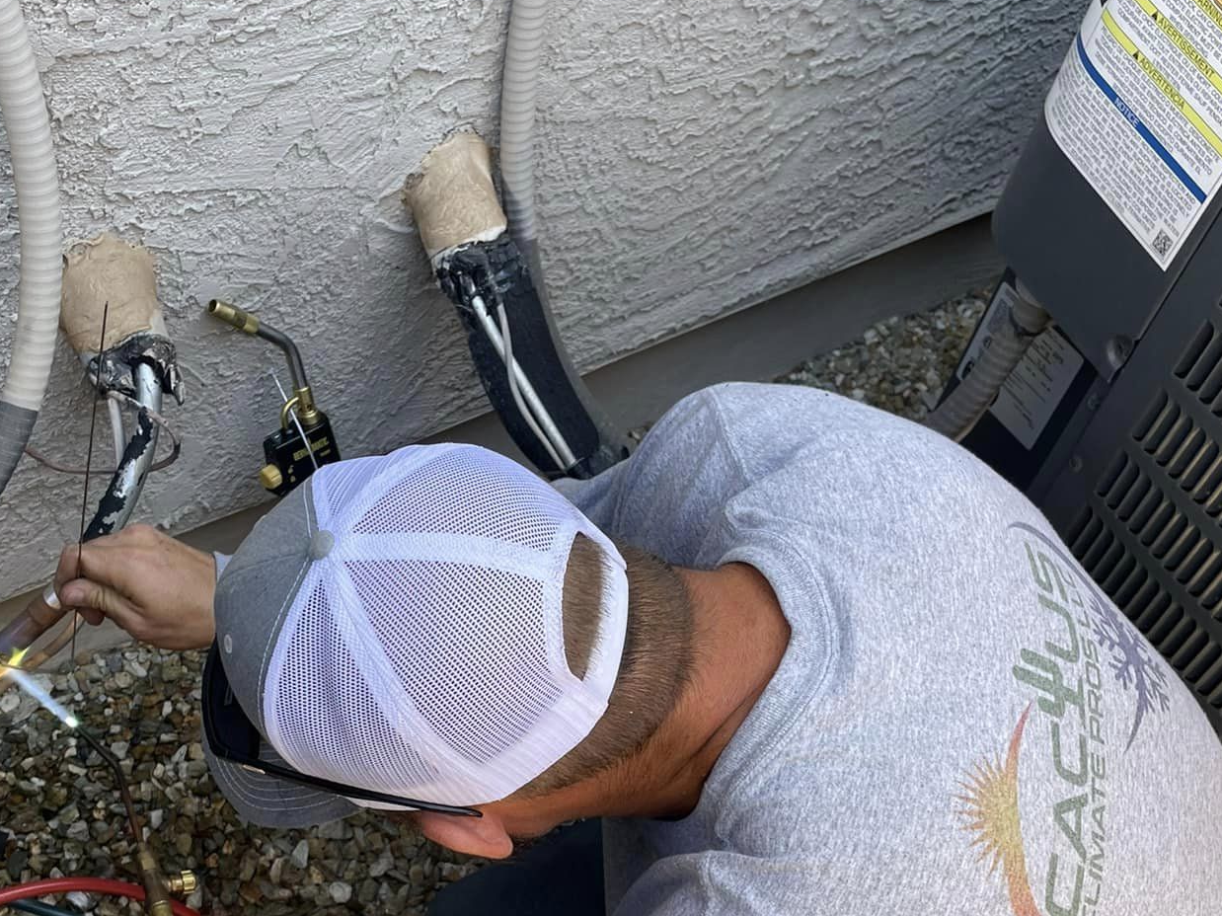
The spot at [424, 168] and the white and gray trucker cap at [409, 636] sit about 0.5 m from each other.
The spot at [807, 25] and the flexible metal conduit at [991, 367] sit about 0.3 m from each other.
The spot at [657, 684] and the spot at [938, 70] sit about 0.9 m from each other.
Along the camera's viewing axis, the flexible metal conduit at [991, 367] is 1.5 m out.
